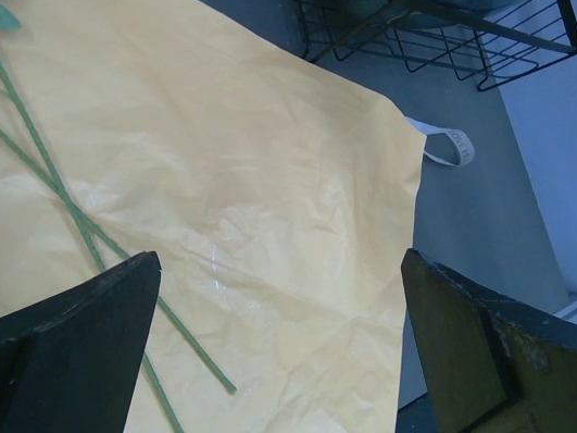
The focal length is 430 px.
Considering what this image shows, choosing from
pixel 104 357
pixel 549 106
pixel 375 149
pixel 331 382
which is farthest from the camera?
pixel 549 106

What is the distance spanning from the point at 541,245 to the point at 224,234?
0.589m

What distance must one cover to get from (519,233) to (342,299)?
1.316 ft

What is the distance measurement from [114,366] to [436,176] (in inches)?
22.00

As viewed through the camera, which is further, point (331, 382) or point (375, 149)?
point (375, 149)

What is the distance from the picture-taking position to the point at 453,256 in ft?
1.906

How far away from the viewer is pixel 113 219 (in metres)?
0.343

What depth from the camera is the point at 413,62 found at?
627 millimetres

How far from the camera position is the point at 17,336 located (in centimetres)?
7.5

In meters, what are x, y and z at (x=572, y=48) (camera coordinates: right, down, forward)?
(0.400, -0.237, 0.599)

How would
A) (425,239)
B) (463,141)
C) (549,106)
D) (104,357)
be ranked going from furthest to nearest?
(549,106) → (463,141) → (425,239) → (104,357)

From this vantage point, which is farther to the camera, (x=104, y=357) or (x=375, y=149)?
(x=375, y=149)

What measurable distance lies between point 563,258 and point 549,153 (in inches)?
7.72

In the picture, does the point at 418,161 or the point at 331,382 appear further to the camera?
the point at 418,161

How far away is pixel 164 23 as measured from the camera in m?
0.410

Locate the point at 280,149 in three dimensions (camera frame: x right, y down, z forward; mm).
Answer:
(-8, -70, 444)

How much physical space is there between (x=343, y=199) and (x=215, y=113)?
0.165 metres

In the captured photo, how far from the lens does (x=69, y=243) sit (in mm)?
320

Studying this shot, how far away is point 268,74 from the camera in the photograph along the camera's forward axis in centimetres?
45.9

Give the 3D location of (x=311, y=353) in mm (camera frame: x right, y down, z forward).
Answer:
(22, 134, 420)

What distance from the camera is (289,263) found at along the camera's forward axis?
42.4cm

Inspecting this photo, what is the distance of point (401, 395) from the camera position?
0.476 metres

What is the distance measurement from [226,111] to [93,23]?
5.60 inches
